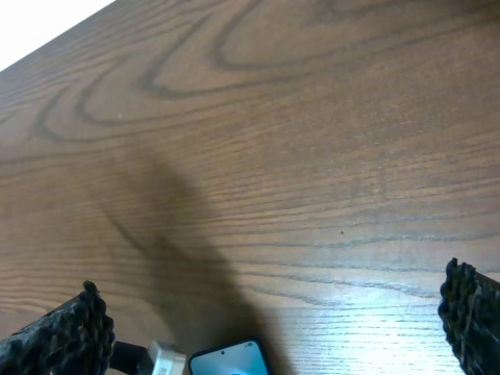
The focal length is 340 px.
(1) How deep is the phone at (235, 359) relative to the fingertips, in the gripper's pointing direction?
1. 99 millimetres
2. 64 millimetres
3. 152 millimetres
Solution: 3. 152 millimetres
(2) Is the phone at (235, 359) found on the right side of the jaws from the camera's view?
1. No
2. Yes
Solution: 1. No
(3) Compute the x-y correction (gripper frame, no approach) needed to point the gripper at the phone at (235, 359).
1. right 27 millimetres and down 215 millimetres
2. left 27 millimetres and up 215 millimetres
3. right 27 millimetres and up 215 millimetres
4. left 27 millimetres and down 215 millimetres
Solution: 4. left 27 millimetres and down 215 millimetres
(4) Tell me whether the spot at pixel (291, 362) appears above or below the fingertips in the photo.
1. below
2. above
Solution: 1. below
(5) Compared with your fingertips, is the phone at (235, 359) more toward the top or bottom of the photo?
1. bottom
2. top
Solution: 1. bottom
